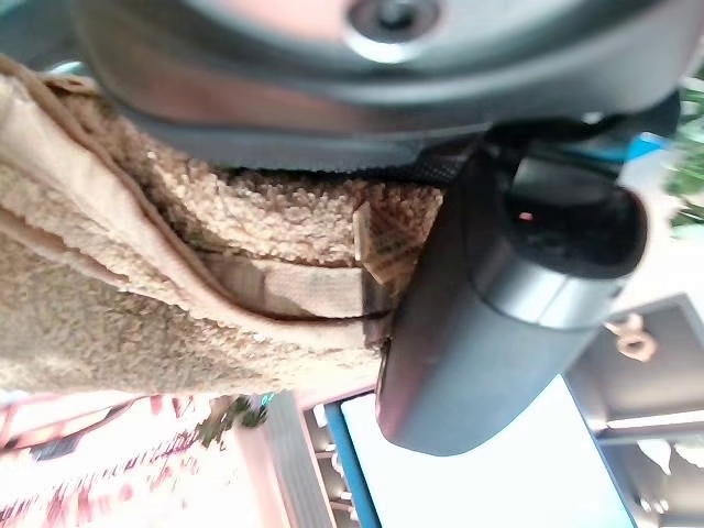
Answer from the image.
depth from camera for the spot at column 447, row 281 68 millimeters
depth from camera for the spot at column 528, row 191 57 millimeters
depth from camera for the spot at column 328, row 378 112 millimeters
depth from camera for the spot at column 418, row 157 70 millimeters
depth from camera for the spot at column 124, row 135 80 millimeters
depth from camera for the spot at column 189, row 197 82 millimeters
